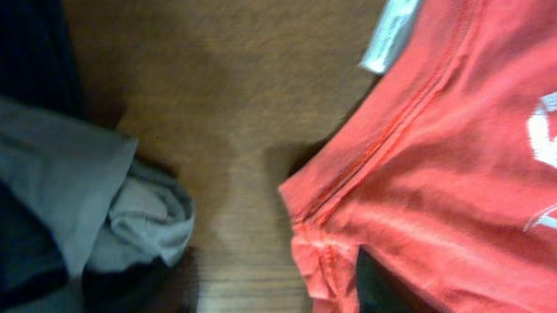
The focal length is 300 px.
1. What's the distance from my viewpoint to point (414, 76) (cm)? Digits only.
12.9
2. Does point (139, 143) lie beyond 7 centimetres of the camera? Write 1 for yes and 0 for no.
1
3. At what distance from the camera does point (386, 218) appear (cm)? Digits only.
14.1
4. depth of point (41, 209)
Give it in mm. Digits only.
118
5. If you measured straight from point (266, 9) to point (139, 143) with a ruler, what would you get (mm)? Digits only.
87
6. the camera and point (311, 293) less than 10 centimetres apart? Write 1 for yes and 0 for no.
0
